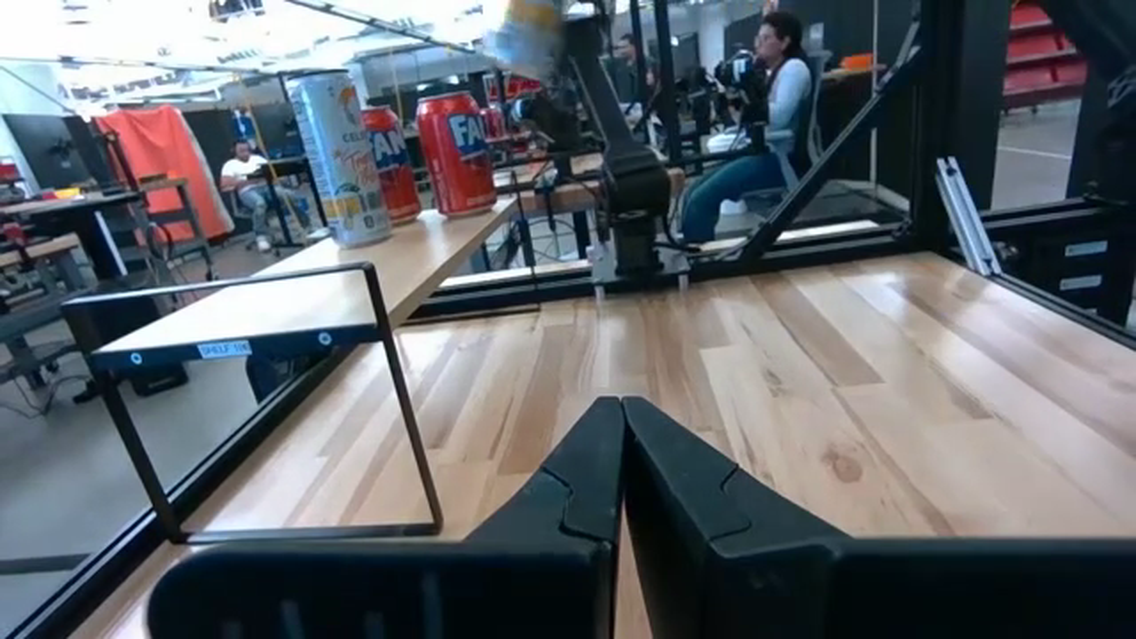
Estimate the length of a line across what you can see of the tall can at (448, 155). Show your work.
Physical size ~ 6.4 cm
Opposite edges: (425, 161), (486, 148)
Size in the image = sqrt((486 - 425)**2 + (161 - 148)**2) = 62 px
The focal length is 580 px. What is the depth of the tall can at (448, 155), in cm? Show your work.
Depth = focal length * physical size / size in the image = 580 * 6.4 / 62 = 59.9 cm
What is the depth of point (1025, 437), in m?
0.364
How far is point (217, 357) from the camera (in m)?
0.343
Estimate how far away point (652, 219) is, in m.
0.736
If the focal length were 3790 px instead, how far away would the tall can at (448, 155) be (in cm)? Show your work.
Depth = focal length * physical size / size in the image = 3790 * 6.4 / 62 = 391.2 cm
